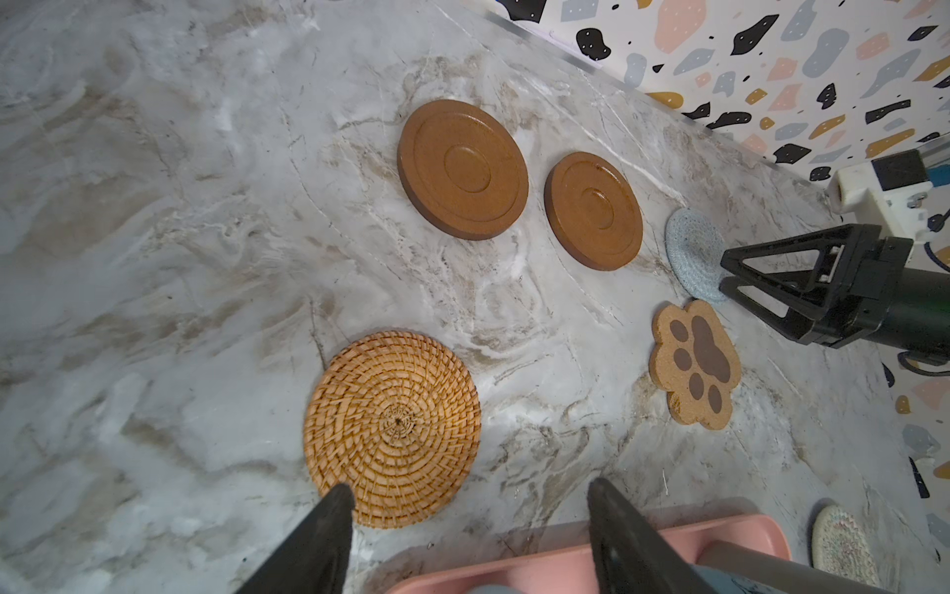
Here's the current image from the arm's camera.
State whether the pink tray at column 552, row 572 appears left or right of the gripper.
Relative to the gripper, the pink tray at column 552, row 572 is on the right.
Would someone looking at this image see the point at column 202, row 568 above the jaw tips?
No.
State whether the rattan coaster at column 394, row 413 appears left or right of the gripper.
Relative to the gripper, the rattan coaster at column 394, row 413 is on the left.
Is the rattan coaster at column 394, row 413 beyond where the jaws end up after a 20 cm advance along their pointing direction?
no
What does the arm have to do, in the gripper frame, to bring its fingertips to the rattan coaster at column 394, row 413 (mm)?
Using the gripper's own axes, the move from the fingertips to the rattan coaster at column 394, row 413 is 46 mm left, 56 mm down and 91 mm forward.
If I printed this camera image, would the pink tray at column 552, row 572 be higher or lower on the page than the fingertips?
The pink tray at column 552, row 572 is lower in the camera image.
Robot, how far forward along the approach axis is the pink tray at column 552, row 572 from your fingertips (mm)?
Measured along the approach axis, the fingertips are short of the pink tray at column 552, row 572 by 61 mm.
